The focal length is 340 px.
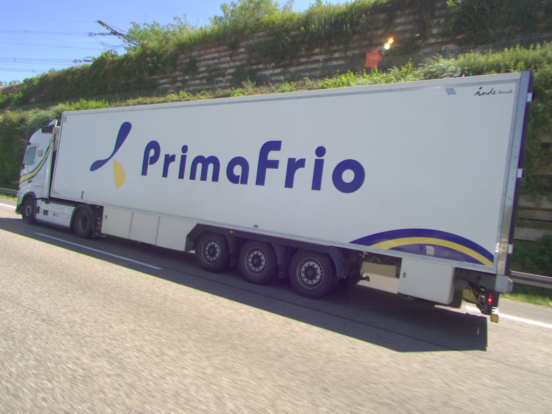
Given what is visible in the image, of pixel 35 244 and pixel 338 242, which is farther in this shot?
pixel 35 244

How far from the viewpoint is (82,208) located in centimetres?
1108

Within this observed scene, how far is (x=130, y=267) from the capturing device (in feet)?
24.2

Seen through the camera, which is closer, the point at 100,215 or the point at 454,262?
the point at 454,262

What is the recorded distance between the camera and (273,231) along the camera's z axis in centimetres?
705

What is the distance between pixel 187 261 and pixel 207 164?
8.74 ft

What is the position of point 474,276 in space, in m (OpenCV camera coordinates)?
(3.16, 1.07, 5.33)

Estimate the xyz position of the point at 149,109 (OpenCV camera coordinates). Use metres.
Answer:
(-3.52, -2.60, 9.62)

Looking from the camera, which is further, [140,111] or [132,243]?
[132,243]

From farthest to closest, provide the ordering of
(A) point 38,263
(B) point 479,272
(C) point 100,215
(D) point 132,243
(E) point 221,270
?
(D) point 132,243 → (C) point 100,215 → (E) point 221,270 → (A) point 38,263 → (B) point 479,272

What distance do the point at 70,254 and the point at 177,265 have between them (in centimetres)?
238

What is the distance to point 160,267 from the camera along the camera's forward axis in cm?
780

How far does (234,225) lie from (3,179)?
4129 cm

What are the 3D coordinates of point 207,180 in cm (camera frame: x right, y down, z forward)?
(-163, -61, 818)

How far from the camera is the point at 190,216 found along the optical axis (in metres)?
8.43

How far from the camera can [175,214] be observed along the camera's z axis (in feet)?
28.7

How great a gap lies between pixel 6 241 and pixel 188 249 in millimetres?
4595

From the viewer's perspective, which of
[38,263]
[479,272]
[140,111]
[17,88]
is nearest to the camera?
[479,272]

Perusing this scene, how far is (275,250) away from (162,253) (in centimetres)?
407

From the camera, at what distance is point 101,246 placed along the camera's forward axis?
32.4 ft

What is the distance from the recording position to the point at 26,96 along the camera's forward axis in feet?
168

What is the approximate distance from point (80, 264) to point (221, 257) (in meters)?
2.91

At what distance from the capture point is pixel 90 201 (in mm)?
10842
